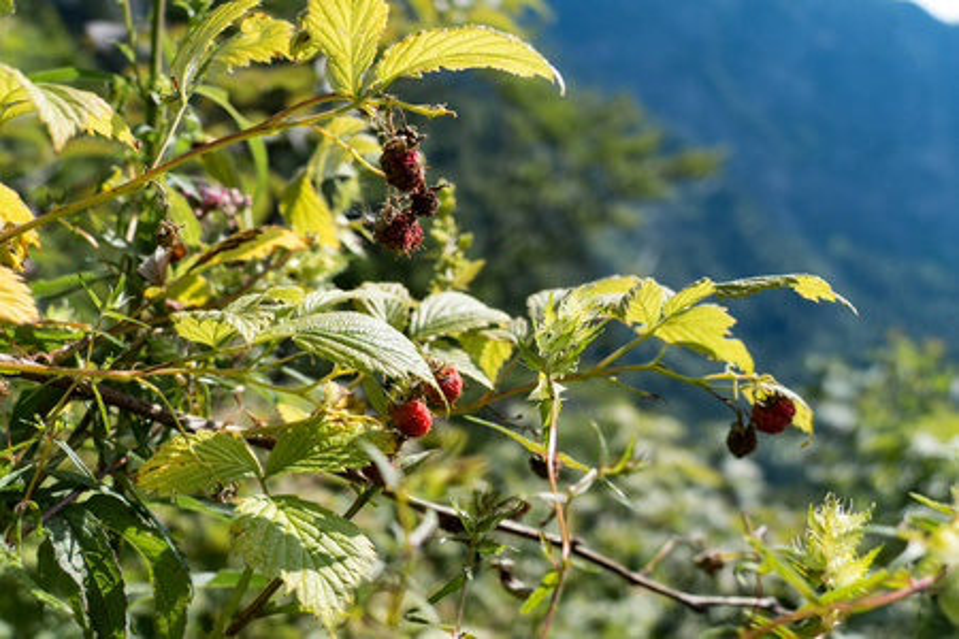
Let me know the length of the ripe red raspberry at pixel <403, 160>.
approx. 1.7 centimetres

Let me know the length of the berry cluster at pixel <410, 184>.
approx. 3.8 centimetres

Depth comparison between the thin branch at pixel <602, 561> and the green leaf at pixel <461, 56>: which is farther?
the thin branch

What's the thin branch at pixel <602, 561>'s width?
approx. 0.3 centimetres

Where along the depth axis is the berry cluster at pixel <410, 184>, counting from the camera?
approx. 30.2 centimetres

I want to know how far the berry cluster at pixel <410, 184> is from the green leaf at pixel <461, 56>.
approx. 3.9 centimetres

